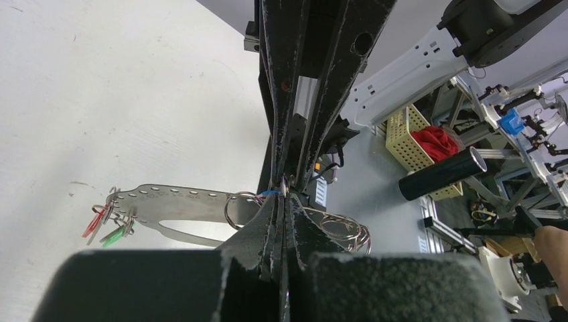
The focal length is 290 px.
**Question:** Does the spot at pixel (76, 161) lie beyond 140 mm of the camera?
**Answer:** yep

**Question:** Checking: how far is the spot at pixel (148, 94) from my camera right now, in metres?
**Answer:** approx. 0.455 m

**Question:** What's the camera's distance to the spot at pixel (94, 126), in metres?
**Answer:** approx. 0.381 m

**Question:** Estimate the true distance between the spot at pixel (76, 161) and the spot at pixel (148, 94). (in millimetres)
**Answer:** approx. 153 mm

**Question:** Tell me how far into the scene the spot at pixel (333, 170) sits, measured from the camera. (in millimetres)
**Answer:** approx. 662 mm

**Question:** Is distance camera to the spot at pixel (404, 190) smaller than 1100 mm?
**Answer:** yep

